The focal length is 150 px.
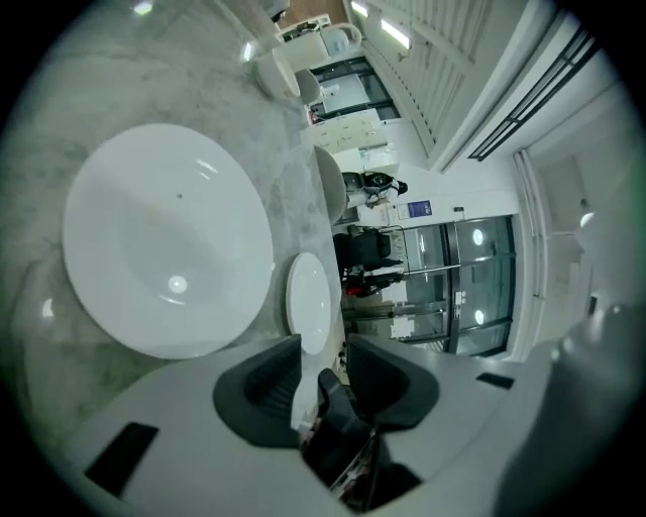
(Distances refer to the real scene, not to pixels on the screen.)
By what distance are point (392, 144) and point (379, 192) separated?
1238 mm

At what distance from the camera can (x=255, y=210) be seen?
13.6 centimetres

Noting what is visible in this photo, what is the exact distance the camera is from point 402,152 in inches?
95.30

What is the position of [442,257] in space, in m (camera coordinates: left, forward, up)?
(-2.435, 2.640, 0.039)

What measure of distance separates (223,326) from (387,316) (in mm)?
3497

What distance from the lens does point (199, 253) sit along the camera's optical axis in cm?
8.4

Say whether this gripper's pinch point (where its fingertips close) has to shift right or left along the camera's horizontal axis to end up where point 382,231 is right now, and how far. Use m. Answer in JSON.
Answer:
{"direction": "right", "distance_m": 1.083}

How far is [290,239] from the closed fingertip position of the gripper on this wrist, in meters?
0.144

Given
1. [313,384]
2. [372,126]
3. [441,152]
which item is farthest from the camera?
[372,126]

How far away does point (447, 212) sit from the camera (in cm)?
233.5

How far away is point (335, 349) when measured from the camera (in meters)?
2.596

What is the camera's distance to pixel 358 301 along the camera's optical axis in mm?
3210

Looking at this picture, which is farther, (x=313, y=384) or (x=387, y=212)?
(x=387, y=212)

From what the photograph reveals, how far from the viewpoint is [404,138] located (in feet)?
7.780

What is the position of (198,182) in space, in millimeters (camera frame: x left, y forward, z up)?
(88, 82, 55)

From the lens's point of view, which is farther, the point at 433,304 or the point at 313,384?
the point at 433,304

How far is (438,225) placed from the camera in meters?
2.604

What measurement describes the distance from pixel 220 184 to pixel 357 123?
130.85 inches

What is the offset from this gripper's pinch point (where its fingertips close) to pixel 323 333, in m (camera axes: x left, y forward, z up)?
(0.007, 0.138, -0.075)

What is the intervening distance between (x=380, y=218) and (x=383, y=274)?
1035 mm

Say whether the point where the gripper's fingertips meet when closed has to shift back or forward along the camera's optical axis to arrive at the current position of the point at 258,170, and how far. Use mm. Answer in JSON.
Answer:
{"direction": "forward", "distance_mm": 49}

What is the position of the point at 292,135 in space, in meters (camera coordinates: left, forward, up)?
(0.066, 0.266, 0.263)

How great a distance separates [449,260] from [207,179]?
143.21 inches

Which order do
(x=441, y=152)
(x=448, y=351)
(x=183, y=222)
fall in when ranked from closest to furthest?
(x=183, y=222) → (x=441, y=152) → (x=448, y=351)

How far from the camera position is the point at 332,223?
501mm

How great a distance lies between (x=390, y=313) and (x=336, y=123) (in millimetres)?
4008
